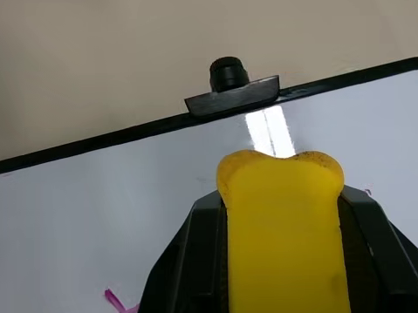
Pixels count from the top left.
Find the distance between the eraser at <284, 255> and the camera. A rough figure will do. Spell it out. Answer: Seven centimetres.
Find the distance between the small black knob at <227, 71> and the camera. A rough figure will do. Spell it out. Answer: Eleven centimetres.
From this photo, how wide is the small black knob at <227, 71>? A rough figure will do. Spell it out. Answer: One centimetre.
